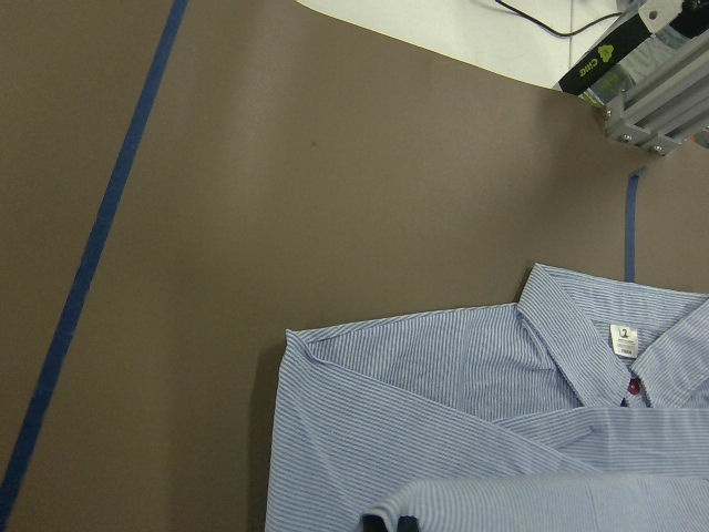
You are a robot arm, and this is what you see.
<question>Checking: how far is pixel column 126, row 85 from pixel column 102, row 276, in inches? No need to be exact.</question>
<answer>5 in</answer>
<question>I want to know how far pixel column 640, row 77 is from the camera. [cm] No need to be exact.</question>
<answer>43 cm</answer>
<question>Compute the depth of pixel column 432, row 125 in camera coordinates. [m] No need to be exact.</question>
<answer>0.41 m</answer>
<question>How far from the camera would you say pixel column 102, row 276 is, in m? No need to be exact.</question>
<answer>0.32 m</answer>
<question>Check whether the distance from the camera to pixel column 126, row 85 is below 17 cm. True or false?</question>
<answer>false</answer>
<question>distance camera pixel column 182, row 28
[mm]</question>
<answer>377 mm</answer>
